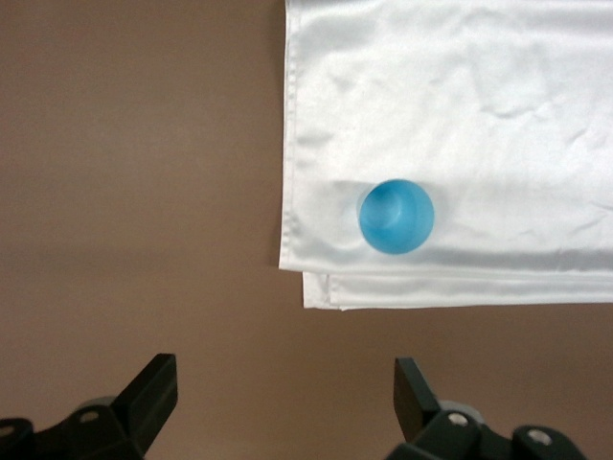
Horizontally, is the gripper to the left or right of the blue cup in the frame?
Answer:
left
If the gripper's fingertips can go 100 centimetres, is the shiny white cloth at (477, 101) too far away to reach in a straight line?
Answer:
no
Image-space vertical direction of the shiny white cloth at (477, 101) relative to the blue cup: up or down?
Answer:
up
